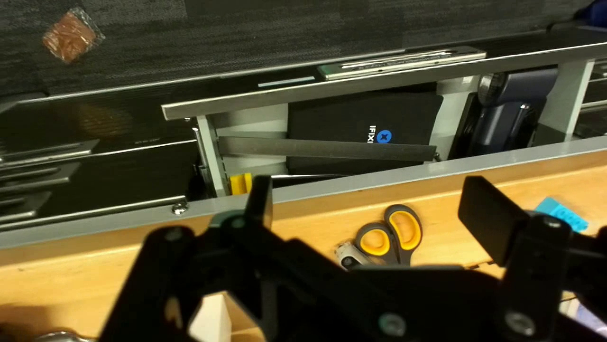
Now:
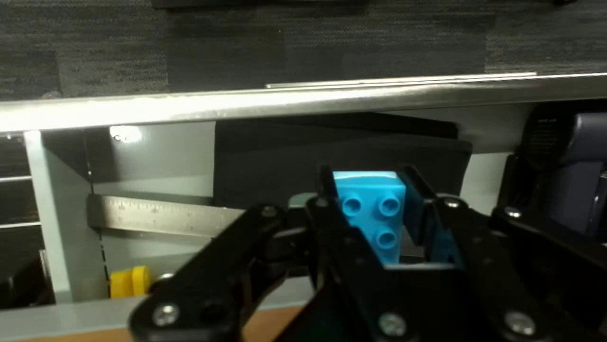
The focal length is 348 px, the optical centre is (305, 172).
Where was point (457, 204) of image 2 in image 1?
on the gripper
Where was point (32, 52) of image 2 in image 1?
out of view
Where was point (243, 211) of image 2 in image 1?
[307, 140]
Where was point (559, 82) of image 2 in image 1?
[498, 58]
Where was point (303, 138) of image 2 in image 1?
[342, 96]
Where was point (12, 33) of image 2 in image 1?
out of view
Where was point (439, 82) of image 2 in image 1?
[426, 65]
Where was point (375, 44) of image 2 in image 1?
out of view
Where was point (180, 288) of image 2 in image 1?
on the gripper
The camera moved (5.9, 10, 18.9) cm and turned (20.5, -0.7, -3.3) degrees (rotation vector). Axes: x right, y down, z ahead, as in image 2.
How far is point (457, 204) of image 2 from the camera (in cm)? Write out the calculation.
Match in image 1: it moves with the camera, so can't triangulate
Depth by eye ≈ 12.7 cm
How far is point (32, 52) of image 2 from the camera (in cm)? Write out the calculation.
Match in image 1: out of view, so can't triangulate
Depth by eye ≈ 98.5 cm
